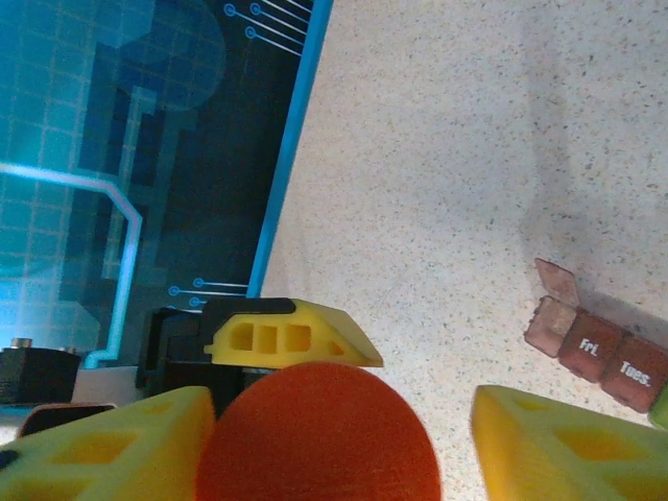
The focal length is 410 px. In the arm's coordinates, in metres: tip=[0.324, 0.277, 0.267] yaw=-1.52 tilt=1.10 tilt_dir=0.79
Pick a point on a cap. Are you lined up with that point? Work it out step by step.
Cap: pixel (318, 444)
Going straight down, the gripper lands at: (341, 406)
Offset right in the picture ≈ 0.009 m, ignoring height (the point only appears left of the landing spot because of the viewpoint)
Offset up in the picture ≈ -0.005 m
Picture right, in the arm's axes = (cos(yaw), sin(yaw)) = (cos(-1.52), sin(-1.52)) = (0.051, -0.999)
Picture up, in the arm's axes = (-sin(yaw), cos(yaw)) = (0.999, 0.051)
Move = offset right * picture right + offset up * picture up = 0.009 * (0.051, -0.999) + (-0.005) * (0.999, 0.051) = (-0.005, -0.009) m
Target = tip + move = (0.324, 0.277) + (-0.005, -0.009) = (0.319, 0.268) m
Length of the move = sqrt((-0.005)^2 + (-0.009)^2) = 0.010 m
Lined up (within 0.02 m)? 0.010 < 0.02, so yes
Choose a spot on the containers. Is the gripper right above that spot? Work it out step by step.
Containers: pixel (595, 344)
Going straight down, the gripper lands at: (341, 406)
Offset right in the picture ≈ -0.037 m, ignoring height (the point only appears right of the landing spot because of the viewpoint)
Offset up in the picture ≈ 0.020 m
Picture right, in the arm's axes = (cos(yaw), sin(yaw)) = (cos(-1.52), sin(-1.52)) = (0.051, -0.999)
Picture up, in the arm's axes = (-sin(yaw), cos(yaw)) = (0.999, 0.051)
Move = offset right * picture right + offset up * picture up = -0.037 * (0.051, -0.999) + 0.020 * (0.999, 0.051) = (0.018, 0.038) m
Target = tip + move = (0.324, 0.277) + (0.018, 0.038) = (0.342, 0.315) m
Length of the move = sqrt(0.018^2 + 0.038^2) = 0.042 m
Lined up (within 0.02 m)? 0.042 >= 0.02, so no
